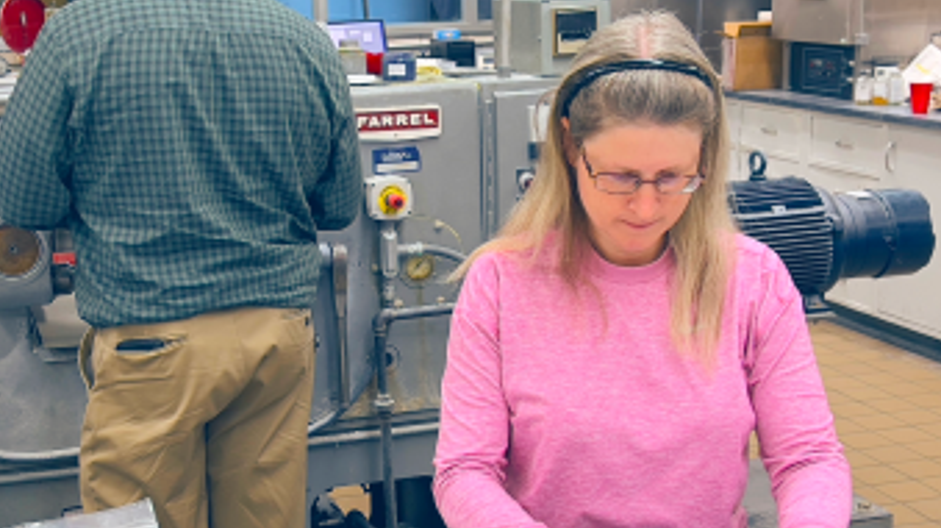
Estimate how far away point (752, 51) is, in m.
5.98
